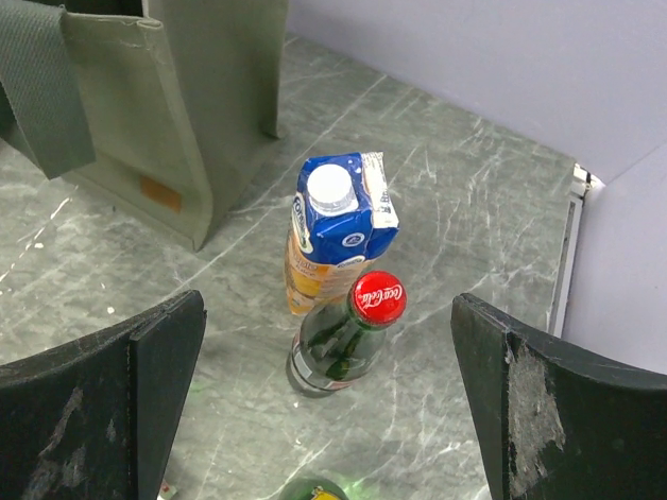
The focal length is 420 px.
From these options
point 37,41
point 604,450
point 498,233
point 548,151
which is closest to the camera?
point 604,450

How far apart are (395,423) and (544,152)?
18.28 inches

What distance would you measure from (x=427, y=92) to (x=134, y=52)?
47.8 centimetres

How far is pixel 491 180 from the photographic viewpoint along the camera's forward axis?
596 millimetres

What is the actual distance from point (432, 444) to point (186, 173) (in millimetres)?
375

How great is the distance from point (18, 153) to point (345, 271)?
0.444 m

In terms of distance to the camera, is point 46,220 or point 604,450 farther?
point 46,220

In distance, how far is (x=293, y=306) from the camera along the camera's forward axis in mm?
453

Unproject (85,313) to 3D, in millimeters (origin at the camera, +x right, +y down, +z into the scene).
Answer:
(-262, 67, 445)

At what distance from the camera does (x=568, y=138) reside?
61.2 cm

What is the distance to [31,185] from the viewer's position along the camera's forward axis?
49.1 centimetres

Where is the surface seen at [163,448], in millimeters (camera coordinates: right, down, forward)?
(-47, 54, 115)

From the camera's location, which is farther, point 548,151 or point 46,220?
point 548,151

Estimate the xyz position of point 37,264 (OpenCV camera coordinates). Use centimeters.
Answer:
(-32.1, 1.6, 45.7)

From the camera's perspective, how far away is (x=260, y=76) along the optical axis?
0.432 m

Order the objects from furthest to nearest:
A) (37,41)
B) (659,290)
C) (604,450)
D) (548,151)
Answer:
(548,151) → (659,290) → (37,41) → (604,450)

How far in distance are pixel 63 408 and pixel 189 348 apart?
0.063m

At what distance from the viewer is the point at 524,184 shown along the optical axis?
60.4 cm

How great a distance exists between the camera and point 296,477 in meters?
0.416

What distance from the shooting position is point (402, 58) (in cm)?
61.7

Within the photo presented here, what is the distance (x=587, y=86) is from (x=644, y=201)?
16.7 cm

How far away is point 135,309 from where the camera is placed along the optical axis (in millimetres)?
455

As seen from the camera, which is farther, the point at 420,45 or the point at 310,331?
the point at 420,45
